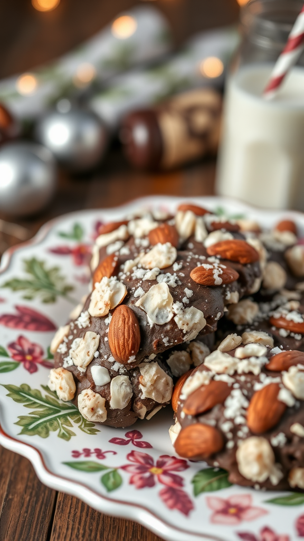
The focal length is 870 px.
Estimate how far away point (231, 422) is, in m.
0.291
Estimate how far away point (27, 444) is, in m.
0.303
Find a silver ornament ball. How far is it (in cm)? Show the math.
Pixel: (73, 137)
Endpoints: (46, 113), (101, 159)
Span in pixels = sqrt((101 - 46)**2 + (159 - 113)**2) = 72 px
Physical span ~ 4.3 cm
Distance = focal length * physical span / span in pixels = 870 * 4.3 / 72 = 52.0 cm
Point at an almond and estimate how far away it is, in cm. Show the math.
Pixel: (124, 334)
Endpoints: (124, 305), (124, 364)
Span in pixels = 364 - 305 = 59 px
Physical span ~ 2.1 cm
Distance = focal length * physical span / span in pixels = 870 * 2.1 / 59 = 31.0 cm
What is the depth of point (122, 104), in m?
0.563
